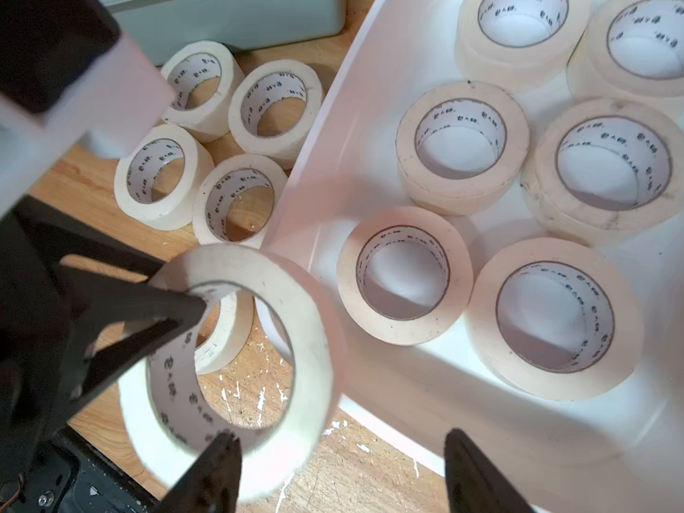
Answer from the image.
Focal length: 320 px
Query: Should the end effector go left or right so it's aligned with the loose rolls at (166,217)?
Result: left
